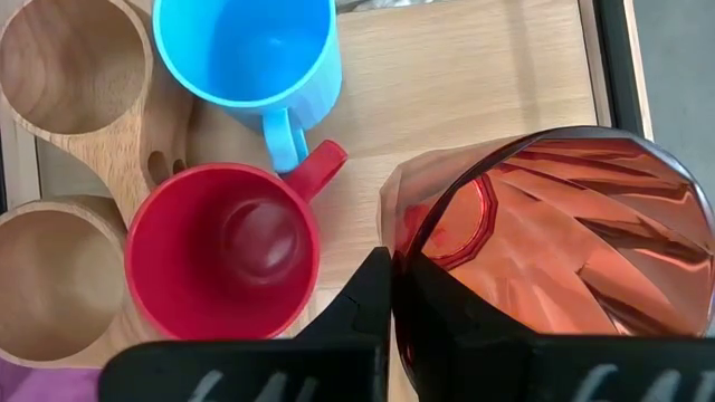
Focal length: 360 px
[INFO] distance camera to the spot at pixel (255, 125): 21 cm
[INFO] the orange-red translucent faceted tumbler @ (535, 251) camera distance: 13 cm
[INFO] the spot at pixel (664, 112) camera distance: 129 cm
